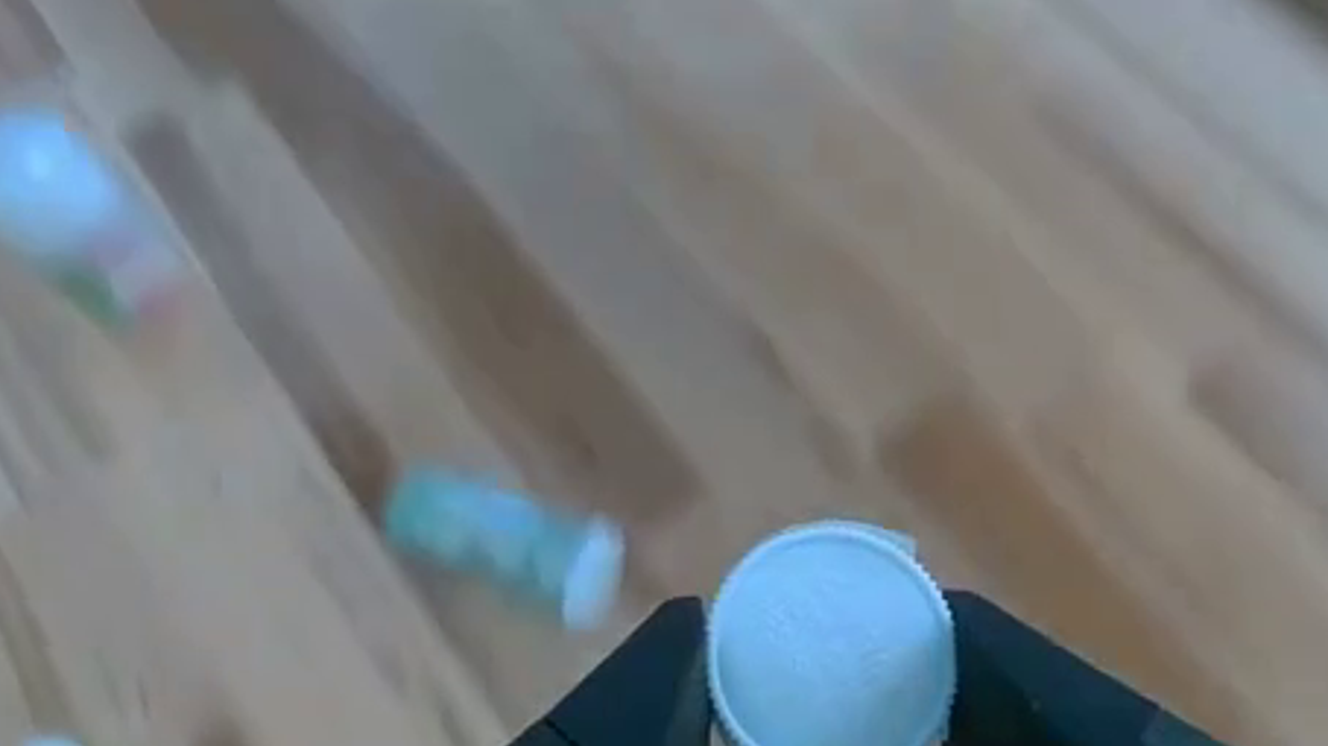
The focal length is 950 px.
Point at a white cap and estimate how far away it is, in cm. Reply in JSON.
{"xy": [826, 621], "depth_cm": 9.1}
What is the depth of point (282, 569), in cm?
26.9
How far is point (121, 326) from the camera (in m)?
0.295
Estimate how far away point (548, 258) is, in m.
0.311
